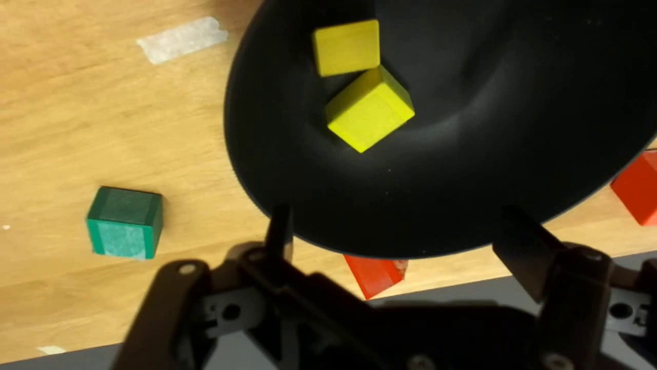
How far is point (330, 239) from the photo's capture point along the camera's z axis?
0.676 ft

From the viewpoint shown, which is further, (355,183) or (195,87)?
(355,183)

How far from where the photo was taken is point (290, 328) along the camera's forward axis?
0.095 m

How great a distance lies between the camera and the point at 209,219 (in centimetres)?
27.8

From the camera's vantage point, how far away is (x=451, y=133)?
218 millimetres

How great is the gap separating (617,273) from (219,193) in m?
0.218

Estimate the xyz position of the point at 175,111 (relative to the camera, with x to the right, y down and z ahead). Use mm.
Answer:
(-85, -41, 207)

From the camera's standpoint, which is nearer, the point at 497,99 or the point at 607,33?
the point at 607,33

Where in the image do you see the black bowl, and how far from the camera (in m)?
(462, 169), 0.216 m

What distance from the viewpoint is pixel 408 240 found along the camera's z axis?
21.8cm

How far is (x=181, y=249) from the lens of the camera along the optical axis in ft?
0.996

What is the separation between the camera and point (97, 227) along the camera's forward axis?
0.232 meters

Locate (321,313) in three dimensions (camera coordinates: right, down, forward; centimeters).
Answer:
(-0.2, 2.8, 8.3)

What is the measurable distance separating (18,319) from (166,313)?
40.7 centimetres

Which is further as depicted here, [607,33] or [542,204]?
[542,204]

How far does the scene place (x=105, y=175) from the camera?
0.781 ft

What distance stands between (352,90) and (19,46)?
156 mm

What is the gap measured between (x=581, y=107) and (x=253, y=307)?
0.162m
